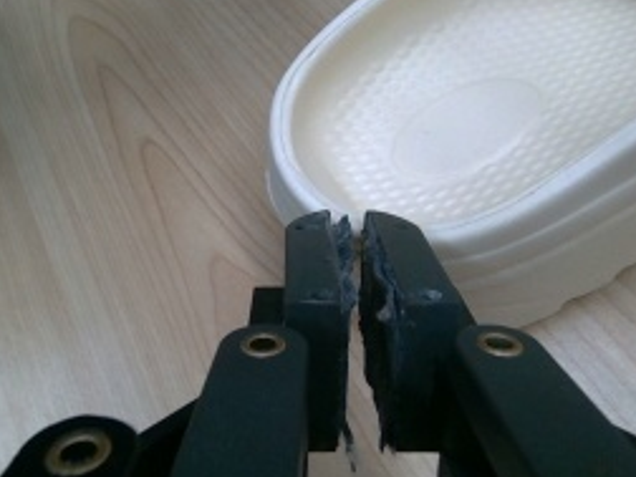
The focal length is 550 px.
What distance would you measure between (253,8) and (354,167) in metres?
0.102

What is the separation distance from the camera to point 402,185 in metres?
0.158

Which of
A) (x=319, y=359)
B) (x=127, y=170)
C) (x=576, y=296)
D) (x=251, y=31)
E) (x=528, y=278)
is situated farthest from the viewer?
(x=251, y=31)

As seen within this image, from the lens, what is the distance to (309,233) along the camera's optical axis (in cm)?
9.8

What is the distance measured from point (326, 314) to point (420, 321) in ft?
0.042

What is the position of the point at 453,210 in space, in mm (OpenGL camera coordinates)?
(36, 8, -149)

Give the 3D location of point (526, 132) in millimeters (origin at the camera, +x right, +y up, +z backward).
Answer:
(63, 32, -167)

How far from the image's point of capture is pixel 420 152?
0.164m

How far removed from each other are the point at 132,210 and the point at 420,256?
4.90 inches

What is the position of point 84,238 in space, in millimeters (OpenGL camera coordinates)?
(-78, 0, -181)

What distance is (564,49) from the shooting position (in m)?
0.182

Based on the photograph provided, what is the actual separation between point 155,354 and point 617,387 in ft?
0.397

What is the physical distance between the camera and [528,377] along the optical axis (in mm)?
65

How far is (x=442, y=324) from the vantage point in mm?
75

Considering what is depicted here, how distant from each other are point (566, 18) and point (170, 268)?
0.156m

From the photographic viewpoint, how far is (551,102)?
0.566ft

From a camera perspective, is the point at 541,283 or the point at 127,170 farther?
the point at 127,170

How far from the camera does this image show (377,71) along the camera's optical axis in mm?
175

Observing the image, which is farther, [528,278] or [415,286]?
[528,278]

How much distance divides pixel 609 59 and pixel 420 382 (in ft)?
0.497

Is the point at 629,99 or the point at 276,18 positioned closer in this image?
the point at 629,99

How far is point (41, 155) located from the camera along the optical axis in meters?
0.202

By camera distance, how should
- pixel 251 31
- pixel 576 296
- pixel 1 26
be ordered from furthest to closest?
pixel 1 26, pixel 251 31, pixel 576 296
